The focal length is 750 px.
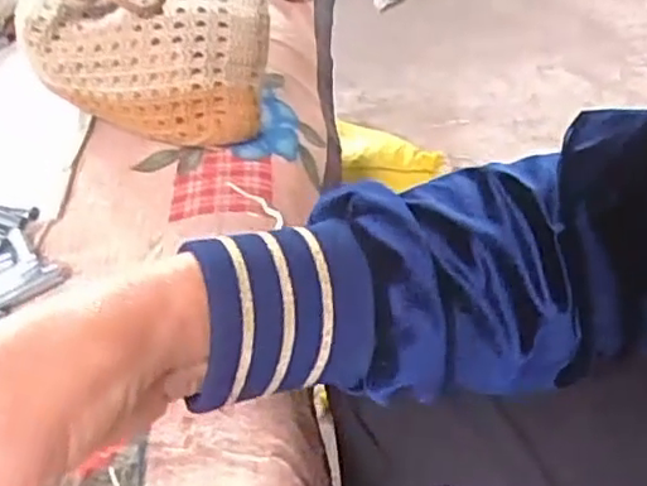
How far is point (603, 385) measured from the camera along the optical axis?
1.229ft

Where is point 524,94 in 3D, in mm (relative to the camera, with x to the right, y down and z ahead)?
(446, -331, 1624)

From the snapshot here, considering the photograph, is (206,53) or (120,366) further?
(206,53)

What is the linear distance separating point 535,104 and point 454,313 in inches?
54.77

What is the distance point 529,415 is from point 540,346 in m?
0.080

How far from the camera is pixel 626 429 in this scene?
376mm

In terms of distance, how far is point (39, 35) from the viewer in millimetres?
581

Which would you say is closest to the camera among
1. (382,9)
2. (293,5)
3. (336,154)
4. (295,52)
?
(336,154)

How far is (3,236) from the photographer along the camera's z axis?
0.536 meters

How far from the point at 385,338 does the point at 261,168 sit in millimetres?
303

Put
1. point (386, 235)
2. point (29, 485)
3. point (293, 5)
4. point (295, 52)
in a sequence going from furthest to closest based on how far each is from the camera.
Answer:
1. point (293, 5)
2. point (295, 52)
3. point (386, 235)
4. point (29, 485)

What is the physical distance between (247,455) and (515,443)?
0.134 meters

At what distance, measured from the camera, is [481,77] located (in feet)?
5.602

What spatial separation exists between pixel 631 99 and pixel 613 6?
0.445 metres

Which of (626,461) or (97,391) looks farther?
(626,461)

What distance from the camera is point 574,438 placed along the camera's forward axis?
38.0cm

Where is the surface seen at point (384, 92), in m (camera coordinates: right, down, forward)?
(0.147, -0.364, 1.794)

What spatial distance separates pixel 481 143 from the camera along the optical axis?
4.999 feet

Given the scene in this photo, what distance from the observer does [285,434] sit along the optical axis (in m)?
0.390

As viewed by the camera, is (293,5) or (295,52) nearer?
(295,52)

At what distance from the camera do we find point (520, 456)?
385mm

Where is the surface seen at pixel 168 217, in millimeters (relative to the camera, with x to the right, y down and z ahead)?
(-106, -18, 528)

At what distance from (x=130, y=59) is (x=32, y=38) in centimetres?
8.6
